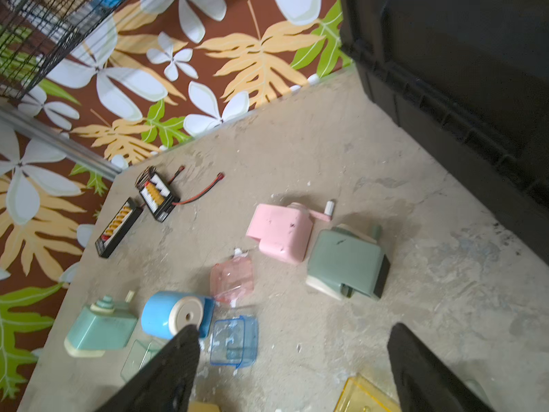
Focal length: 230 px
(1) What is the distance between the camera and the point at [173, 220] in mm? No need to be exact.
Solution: 541 mm
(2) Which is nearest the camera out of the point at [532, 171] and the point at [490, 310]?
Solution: The point at [532, 171]
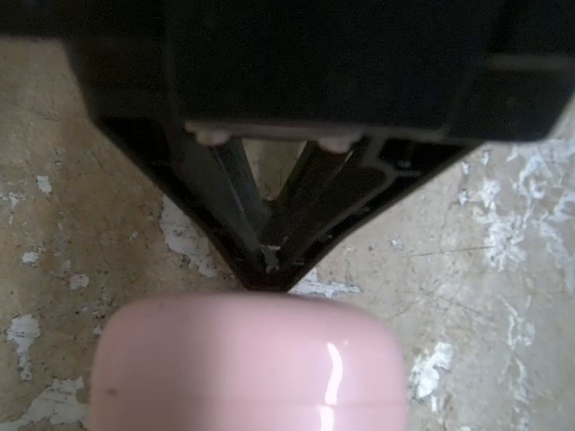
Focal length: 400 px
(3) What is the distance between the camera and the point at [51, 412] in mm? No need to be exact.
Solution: 134 mm
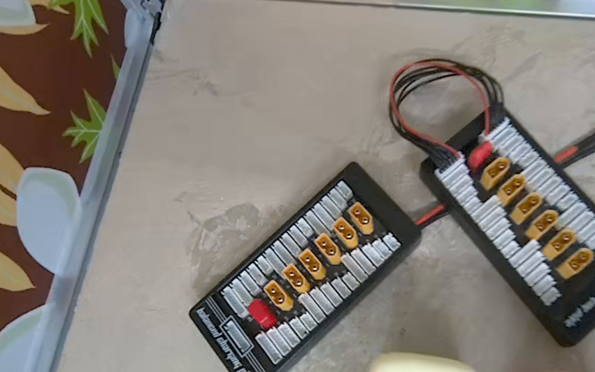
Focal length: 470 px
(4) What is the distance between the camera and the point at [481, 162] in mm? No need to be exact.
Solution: 286 mm
